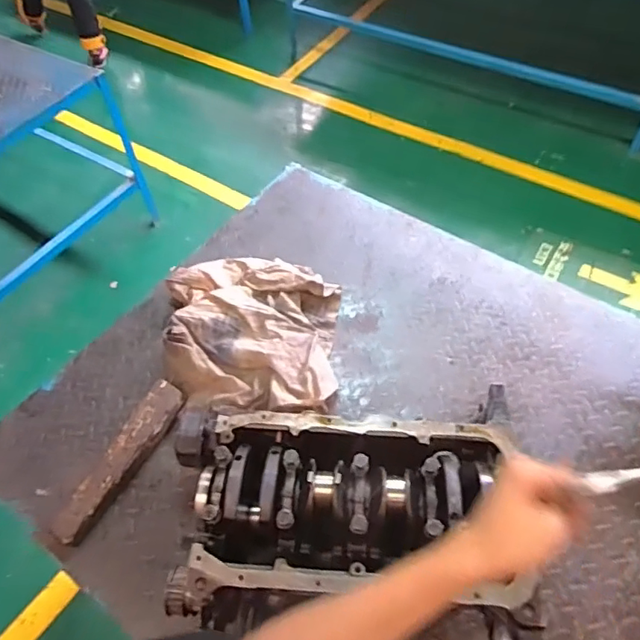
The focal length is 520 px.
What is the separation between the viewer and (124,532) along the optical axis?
93.6cm

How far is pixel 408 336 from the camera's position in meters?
1.12

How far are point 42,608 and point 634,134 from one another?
9.116 feet

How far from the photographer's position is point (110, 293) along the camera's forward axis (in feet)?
6.96

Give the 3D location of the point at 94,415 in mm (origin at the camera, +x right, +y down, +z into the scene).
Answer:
(-468, 197, 1074)

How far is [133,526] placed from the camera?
941mm

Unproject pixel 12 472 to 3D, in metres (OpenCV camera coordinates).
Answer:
(-0.598, 0.296, 1.007)

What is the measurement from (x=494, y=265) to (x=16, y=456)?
1094 millimetres

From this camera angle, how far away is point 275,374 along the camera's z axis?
39.83 inches

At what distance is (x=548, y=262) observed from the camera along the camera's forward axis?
2.01m

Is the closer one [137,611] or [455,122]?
[137,611]

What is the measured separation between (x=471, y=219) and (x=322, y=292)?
1203mm

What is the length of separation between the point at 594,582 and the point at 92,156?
7.469 feet

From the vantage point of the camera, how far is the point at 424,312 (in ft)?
3.77

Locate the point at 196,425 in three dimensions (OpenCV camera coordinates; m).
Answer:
(-0.209, 0.179, 0.878)

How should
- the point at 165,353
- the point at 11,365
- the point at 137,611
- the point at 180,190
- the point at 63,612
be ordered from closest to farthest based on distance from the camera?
the point at 137,611, the point at 165,353, the point at 63,612, the point at 11,365, the point at 180,190

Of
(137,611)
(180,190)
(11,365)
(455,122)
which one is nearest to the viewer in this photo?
(137,611)

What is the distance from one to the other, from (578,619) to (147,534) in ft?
2.39

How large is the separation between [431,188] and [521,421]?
57.93 inches

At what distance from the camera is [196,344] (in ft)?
3.54

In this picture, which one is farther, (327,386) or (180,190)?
(180,190)

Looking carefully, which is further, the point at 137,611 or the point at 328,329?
the point at 328,329

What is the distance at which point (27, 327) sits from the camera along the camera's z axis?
1.97 m
